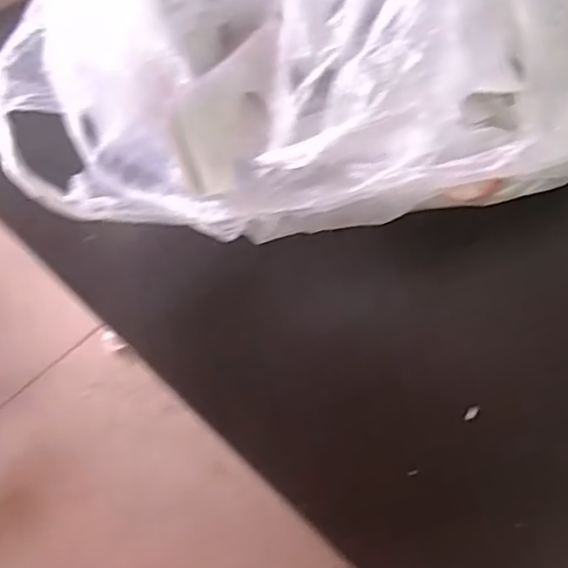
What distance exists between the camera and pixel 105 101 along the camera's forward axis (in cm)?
43.5

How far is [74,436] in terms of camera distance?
1195mm

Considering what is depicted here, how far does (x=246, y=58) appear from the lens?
40.4 centimetres

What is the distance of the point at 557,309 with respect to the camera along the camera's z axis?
562mm

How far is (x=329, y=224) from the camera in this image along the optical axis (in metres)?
0.41

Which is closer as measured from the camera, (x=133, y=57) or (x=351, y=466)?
(x=133, y=57)

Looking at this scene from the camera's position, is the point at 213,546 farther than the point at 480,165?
Yes

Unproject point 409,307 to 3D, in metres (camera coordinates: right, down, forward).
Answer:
(0.120, 0.022, 0.614)

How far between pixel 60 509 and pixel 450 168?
3.290ft

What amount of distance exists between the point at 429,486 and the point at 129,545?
711 mm

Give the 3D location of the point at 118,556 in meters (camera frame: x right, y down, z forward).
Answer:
(-0.265, 0.441, 1.131)

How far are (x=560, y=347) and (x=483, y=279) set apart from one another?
0.295 ft

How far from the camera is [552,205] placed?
549 millimetres

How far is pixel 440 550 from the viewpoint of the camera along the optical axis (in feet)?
1.90

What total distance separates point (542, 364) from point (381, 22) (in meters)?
0.36

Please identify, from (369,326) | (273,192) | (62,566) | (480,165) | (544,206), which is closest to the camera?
(480,165)

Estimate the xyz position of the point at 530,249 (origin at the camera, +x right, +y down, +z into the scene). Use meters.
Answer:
(0.223, -0.031, 0.567)

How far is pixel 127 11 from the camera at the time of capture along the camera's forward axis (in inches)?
16.89

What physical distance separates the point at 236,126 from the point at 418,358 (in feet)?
1.00

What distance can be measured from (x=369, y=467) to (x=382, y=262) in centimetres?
18.9

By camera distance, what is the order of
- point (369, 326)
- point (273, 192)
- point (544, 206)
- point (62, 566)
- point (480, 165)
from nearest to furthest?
point (480, 165), point (273, 192), point (544, 206), point (369, 326), point (62, 566)

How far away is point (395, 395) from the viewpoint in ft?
2.02

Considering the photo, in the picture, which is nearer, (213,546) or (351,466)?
(351,466)
